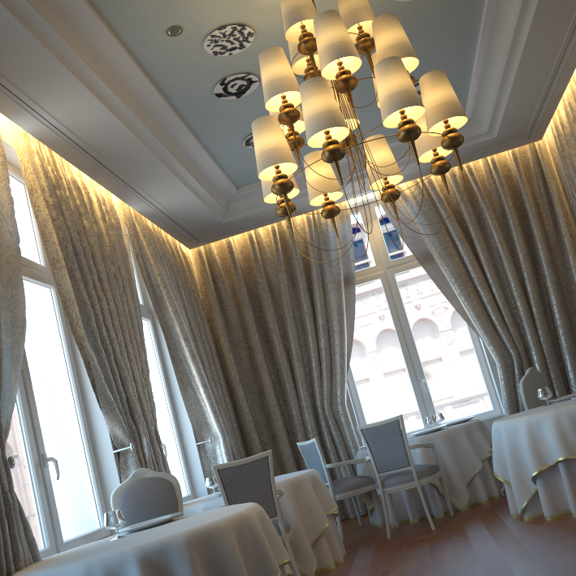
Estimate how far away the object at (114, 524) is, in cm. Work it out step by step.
Endpoints: (114, 510), (114, 540)
Physical size ≈ 18.2 cm
Size in the image = 540 - 510 = 30 px
Focal length ≈ 720 px
Distance = focal length * physical size / size in the image = 720 * 18.2 / 30 = 436.8 cm
